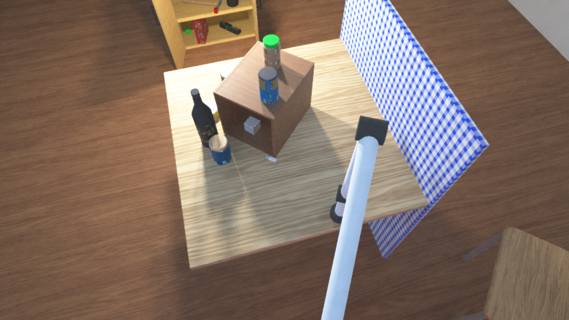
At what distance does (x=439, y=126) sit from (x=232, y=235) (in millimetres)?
797

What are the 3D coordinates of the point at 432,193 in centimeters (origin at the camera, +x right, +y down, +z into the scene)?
(53.8, 12.1, 126.2)

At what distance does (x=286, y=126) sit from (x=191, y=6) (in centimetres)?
181.7

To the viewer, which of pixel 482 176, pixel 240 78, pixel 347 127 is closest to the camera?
pixel 240 78

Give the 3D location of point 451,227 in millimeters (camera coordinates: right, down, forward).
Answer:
(968, 393, 2020)

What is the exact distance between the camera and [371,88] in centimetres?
155.9

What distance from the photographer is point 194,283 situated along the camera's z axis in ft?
6.12

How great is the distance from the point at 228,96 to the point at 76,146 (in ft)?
5.26

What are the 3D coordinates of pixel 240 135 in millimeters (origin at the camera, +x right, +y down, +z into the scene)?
(-185, -102, 1457)

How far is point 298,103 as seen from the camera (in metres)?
1.37

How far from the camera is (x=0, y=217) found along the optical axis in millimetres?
2063

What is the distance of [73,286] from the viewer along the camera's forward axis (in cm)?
186.0

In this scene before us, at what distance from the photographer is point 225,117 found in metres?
1.41

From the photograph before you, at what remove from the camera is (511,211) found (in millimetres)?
2071

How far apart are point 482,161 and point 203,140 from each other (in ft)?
5.96

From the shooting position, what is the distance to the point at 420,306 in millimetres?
1801

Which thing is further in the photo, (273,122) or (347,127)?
(347,127)

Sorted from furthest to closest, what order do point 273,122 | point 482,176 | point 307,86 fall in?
1. point 482,176
2. point 307,86
3. point 273,122

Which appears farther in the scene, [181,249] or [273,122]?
[181,249]

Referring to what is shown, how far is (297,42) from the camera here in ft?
9.29

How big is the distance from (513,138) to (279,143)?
6.005 ft

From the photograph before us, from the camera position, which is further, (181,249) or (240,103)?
(181,249)

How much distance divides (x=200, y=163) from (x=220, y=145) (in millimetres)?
152
